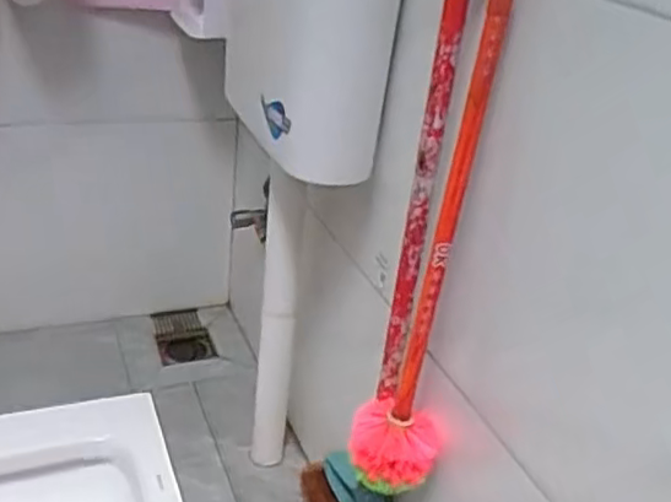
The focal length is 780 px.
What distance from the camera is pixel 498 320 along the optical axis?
2.495ft

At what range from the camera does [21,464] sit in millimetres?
1206

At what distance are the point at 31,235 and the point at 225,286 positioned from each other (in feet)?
1.352

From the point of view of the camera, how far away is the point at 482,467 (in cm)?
80.7

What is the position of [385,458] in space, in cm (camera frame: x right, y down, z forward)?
(5.1, 20.8, 78.0)

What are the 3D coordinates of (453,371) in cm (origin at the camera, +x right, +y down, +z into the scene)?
(12.3, 12.5, 80.8)

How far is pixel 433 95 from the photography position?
69.1cm

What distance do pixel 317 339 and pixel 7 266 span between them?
0.638 metres

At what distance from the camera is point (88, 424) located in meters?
1.256

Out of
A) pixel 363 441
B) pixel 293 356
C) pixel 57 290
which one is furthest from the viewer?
pixel 57 290

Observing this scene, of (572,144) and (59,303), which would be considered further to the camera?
(59,303)

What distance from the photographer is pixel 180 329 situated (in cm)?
153.8

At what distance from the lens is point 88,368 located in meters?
1.336

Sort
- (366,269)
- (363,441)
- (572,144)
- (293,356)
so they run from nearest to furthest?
(572,144) → (363,441) → (366,269) → (293,356)

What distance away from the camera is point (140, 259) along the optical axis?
1.613 m

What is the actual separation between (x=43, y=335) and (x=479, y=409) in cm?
88.7

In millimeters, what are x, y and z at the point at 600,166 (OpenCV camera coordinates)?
(226, -72, 653)

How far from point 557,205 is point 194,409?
0.828m

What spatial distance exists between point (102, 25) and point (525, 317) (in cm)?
84.7

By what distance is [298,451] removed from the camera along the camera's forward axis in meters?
1.266

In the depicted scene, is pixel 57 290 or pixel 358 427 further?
pixel 57 290

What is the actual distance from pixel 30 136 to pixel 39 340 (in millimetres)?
361
